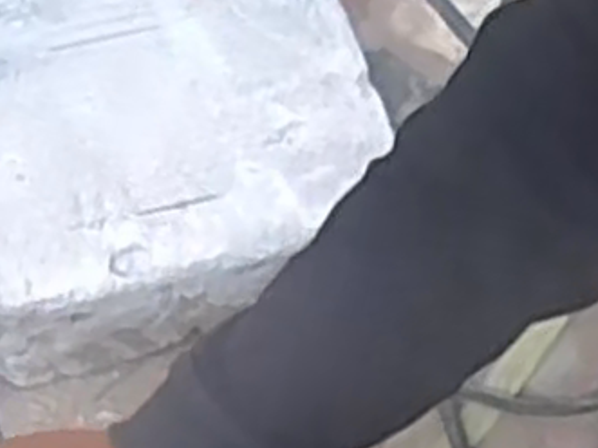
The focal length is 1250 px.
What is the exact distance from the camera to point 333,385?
15.57 inches

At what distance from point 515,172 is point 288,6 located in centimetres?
23.2

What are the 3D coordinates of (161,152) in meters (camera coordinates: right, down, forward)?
(-0.059, -0.031, 0.538)

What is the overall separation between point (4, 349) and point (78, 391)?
6.4 centimetres

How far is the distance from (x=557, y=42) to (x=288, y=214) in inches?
7.12

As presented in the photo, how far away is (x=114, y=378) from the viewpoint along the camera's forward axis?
23.36 inches

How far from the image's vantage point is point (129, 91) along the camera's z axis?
550mm

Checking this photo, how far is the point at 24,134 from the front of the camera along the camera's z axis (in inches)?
21.22

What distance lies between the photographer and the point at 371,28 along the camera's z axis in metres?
0.698

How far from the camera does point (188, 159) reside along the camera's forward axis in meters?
0.537

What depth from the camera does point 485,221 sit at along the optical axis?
1.225 feet

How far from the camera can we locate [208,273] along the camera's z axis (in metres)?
0.527

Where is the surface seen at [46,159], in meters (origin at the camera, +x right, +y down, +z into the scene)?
(-0.109, -0.028, 0.535)

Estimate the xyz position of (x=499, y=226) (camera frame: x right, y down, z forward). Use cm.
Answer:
(5.6, 0.1, 37.4)

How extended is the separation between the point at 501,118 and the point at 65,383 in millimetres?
290

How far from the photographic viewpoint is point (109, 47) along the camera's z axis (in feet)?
1.834

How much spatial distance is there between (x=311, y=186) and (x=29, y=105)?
0.129m

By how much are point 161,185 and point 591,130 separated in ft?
0.721
